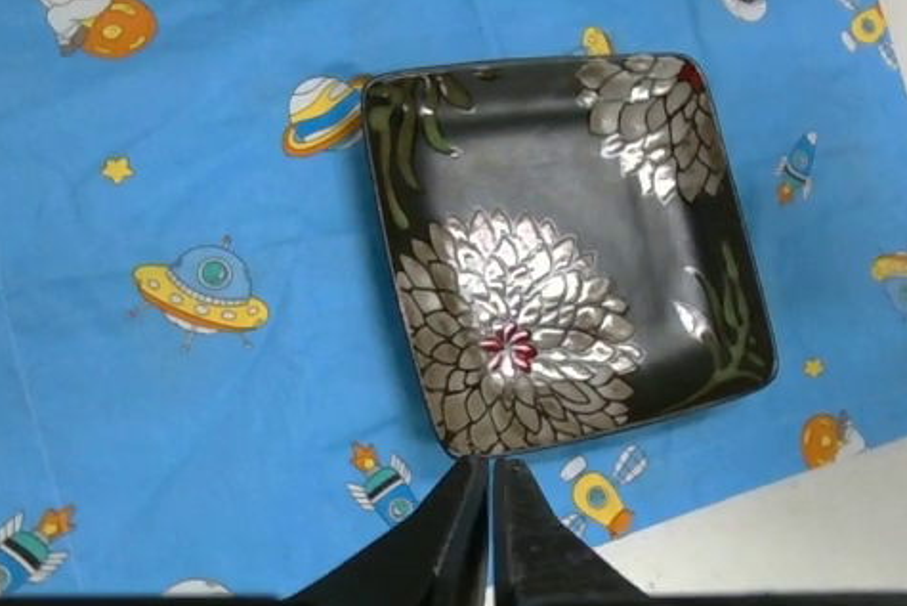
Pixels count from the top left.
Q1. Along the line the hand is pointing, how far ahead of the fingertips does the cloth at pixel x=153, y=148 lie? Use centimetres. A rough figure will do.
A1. Roughly 22 cm.

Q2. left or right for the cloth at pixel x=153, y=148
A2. Should be left.

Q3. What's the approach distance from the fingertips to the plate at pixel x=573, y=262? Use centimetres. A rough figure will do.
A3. Around 21 cm forward.

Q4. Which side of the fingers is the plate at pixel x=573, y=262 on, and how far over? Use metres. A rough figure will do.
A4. About 0.04 m right.

